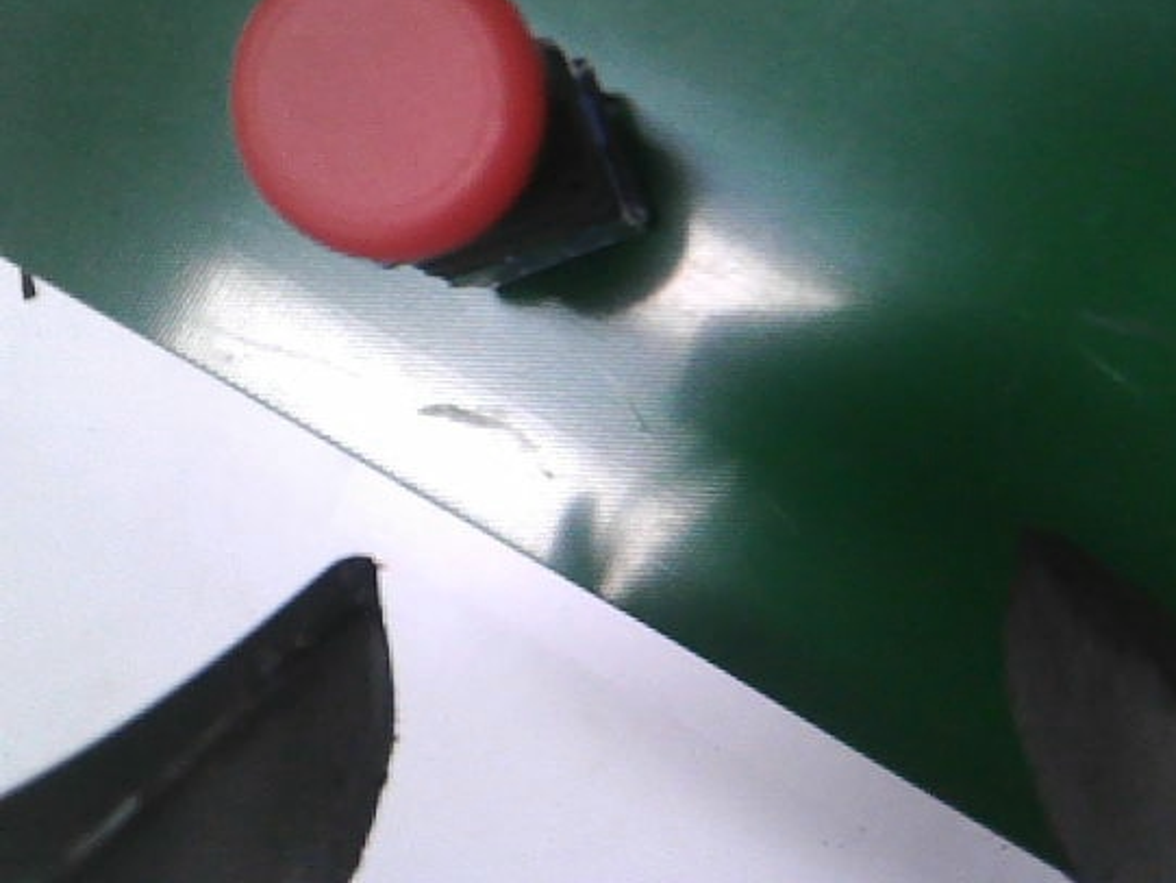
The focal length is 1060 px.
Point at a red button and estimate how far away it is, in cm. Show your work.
Location: (388, 88)
Endpoints: (233, 101), (544, 101)
Span in pixels = 544 − 233 = 311 px
True span ≈ 3.7 cm
Depth = focal length × true span ÷ span in pixels = 1060 × 3.7 ÷ 311 = 12.6 cm
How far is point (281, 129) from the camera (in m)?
0.13
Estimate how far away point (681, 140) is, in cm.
19.1
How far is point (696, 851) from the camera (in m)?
0.26
